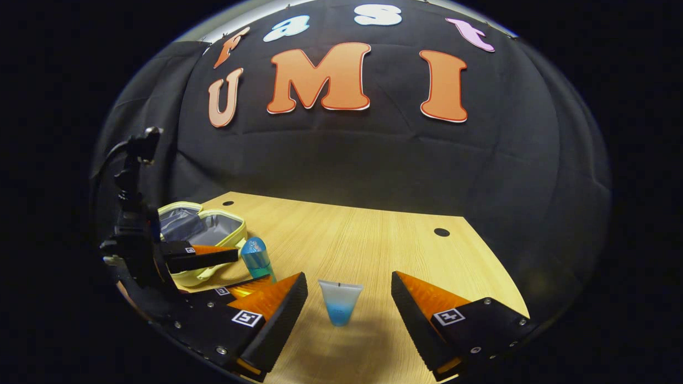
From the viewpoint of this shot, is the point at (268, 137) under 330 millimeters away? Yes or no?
No
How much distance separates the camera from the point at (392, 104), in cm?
Roughly 44.8 centimeters
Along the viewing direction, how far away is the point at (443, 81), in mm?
Roughly 370 millimeters
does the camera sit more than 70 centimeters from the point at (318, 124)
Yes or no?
No
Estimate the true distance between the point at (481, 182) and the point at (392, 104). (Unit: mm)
Roughly 423 millimeters
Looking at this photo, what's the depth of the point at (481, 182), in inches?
Roughly 18.5 inches
